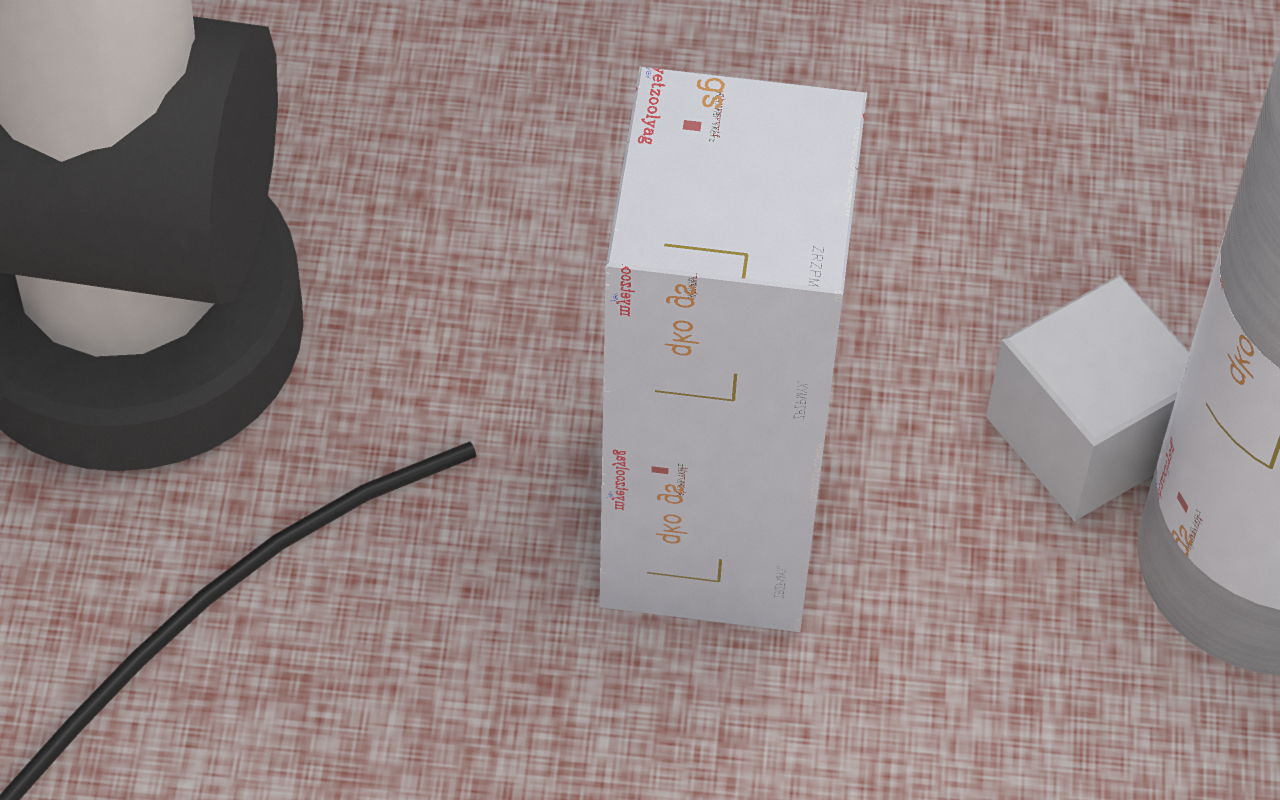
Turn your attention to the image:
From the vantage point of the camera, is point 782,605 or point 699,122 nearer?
point 699,122

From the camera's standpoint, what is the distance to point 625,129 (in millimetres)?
1115

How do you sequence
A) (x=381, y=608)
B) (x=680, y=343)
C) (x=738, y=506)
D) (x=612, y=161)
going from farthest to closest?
(x=612, y=161) > (x=381, y=608) > (x=738, y=506) > (x=680, y=343)

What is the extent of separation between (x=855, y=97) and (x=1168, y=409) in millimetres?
182

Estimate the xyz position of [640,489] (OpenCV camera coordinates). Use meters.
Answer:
(0.000, 0.027, 0.944)

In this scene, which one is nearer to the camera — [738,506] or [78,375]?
[738,506]

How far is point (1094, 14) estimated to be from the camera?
114.8cm

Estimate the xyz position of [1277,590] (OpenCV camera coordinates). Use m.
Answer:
(0.194, 0.058, 0.958)

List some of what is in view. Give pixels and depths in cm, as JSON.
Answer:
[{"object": "cube", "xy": [1089, 395], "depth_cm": 99.8}]

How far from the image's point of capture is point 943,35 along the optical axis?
1141 mm

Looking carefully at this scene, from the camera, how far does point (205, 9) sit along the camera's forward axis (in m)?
1.14

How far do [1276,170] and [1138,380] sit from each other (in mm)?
180

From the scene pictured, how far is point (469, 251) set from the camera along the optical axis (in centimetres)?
108.4

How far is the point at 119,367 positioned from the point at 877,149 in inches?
11.06

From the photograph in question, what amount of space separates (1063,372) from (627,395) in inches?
6.73

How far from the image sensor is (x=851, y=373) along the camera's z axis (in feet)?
3.48

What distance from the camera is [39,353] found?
3.331 feet

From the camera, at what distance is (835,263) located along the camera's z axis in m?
0.85
